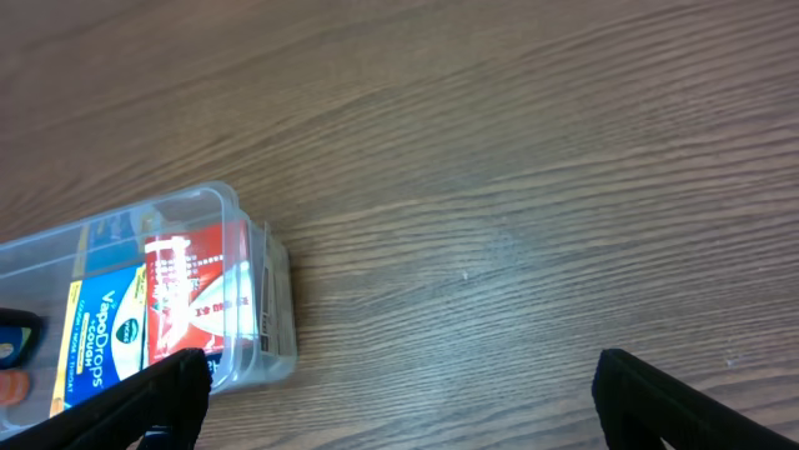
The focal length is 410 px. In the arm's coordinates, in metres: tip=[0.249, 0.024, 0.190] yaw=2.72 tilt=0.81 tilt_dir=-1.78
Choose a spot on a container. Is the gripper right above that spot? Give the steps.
Container: pixel (154, 279)
Where the gripper would land: (461, 375)
Error right in the image ≈ -0.201 m
Error up in the image ≈ 0.060 m
Image right, in the arm's axes = (cos(yaw), sin(yaw)) = (cos(2.72), sin(2.72)) = (-0.912, 0.409)
Image up, in the arm's axes = (-sin(yaw), cos(yaw)) = (-0.409, -0.912)
Move = error right × image right + error up × image up = -0.201 × (-0.912, 0.409) + 0.060 × (-0.409, -0.912) = (0.159, -0.137) m
Goal = tip + move = (0.249, 0.024) + (0.159, -0.137) = (0.408, -0.113) m
Length of the move = √(0.159² + (-0.137)²) = 0.210 m
Lined up (within 0.02 m)? 0.210 ≥ 0.02, so no
